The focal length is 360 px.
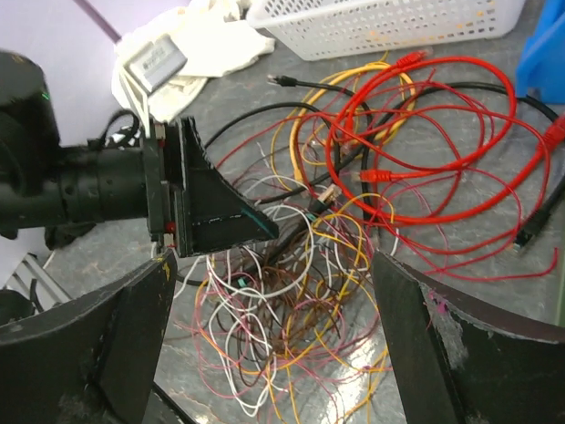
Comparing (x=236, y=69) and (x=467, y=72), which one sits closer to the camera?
(x=467, y=72)

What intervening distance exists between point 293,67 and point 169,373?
46.0 cm

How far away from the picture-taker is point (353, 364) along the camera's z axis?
0.313m

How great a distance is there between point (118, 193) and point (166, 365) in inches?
9.69

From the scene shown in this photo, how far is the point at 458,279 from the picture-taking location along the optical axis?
0.303 m

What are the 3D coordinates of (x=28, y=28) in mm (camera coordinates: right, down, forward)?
(-449, -324, 617)

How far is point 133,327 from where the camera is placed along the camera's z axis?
10.4cm

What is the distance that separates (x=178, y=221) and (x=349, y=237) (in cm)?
18.5

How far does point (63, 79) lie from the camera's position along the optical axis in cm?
67.6

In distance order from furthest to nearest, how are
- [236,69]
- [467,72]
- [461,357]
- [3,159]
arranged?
[236,69], [467,72], [3,159], [461,357]

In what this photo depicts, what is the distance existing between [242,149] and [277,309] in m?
0.253

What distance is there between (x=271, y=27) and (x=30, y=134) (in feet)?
1.124

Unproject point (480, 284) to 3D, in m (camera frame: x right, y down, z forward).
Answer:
(0.163, 0.060, 0.293)

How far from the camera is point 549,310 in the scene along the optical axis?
26.3 centimetres

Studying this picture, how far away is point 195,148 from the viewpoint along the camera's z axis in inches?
9.99

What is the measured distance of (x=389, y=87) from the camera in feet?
1.436

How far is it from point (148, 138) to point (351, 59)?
349 mm

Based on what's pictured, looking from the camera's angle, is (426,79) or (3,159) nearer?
(3,159)

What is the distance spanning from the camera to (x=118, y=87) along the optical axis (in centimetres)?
74.2

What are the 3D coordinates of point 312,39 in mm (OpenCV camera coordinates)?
(39, -230, 473)

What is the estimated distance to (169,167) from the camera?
26.6 centimetres

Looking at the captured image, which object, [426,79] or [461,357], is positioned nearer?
[461,357]

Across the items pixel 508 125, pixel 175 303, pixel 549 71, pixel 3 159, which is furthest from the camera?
pixel 175 303
